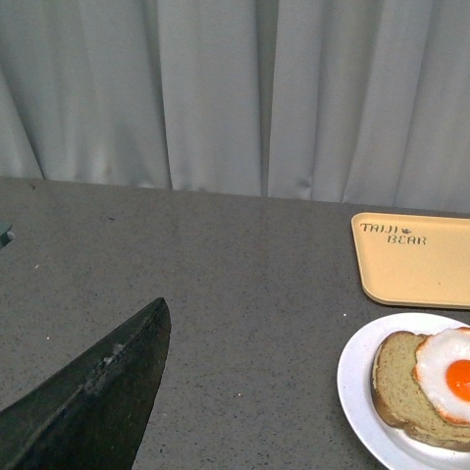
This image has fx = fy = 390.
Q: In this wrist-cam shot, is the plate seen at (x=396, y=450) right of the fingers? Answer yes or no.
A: yes
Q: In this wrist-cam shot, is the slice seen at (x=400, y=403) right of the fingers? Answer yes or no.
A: yes
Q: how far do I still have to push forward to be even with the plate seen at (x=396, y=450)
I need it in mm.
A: 119 millimetres
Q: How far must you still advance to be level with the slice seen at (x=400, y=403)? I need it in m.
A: 0.146 metres
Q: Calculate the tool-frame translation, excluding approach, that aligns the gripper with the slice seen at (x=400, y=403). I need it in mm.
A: 83 millimetres to the right; 230 millimetres down
